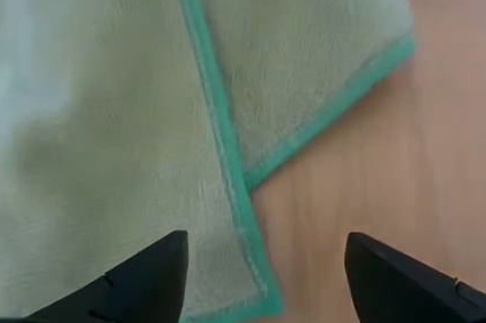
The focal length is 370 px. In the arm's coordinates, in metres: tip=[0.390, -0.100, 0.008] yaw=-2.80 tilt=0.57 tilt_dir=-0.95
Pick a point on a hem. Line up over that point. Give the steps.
Hem: at (232, 184)
Where the gripper would land: (273, 253)
Gap right in the picture ≈ -0.013 m
Gap up in the picture ≈ 0.024 m
Picture right, in the arm's axes = (cos(yaw), sin(yaw)) = (cos(-2.80), sin(-2.80)) = (-0.942, -0.335)
Picture up, in the arm's axes = (-sin(yaw), cos(yaw)) = (0.335, -0.942)
Move = gap right × picture right + gap up × picture up = -0.013 × (-0.942, -0.335) + 0.024 × (0.335, -0.942) = (0.020, -0.018) m
Goal = tip + move = (0.390, -0.100) + (0.020, -0.018) = (0.410, -0.118) m
Distance to move = √(0.020² + (-0.018)²) = 0.027 m
Lined up already (within 0.02 m)? 0.027 ≥ 0.02, so no
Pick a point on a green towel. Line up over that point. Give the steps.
Green towel: at (49, 174)
Where the gripper would land: (273, 253)
Gap right in the picture ≈ -0.085 m
Gap up in the picture ≈ 0.031 m
Picture right, in the arm's axes = (cos(yaw), sin(yaw)) = (cos(-2.80), sin(-2.80)) = (-0.942, -0.335)
Picture up, in the arm's axes = (-sin(yaw), cos(yaw)) = (0.335, -0.942)
Move = gap right × picture right + gap up × picture up = -0.085 × (-0.942, -0.335) + 0.031 × (0.335, -0.942) = (0.090, -0.001) m
Goal = tip + move = (0.390, -0.100) + (0.090, -0.001) = (0.480, -0.101) m
Distance to move = √(0.090² + (-0.001)²) = 0.090 m
Lined up already (within 0.02 m)? 0.090 ≥ 0.02, so no
